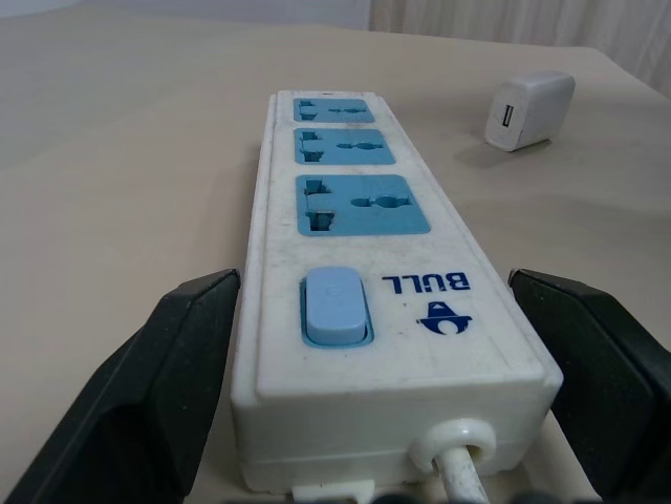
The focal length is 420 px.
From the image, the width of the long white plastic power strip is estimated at 5.5 cm.
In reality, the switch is 1.1 cm wide.
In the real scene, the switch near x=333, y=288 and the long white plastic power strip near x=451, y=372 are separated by 2.7 cm, point to point.
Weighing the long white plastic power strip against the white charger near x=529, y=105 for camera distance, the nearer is the long white plastic power strip.
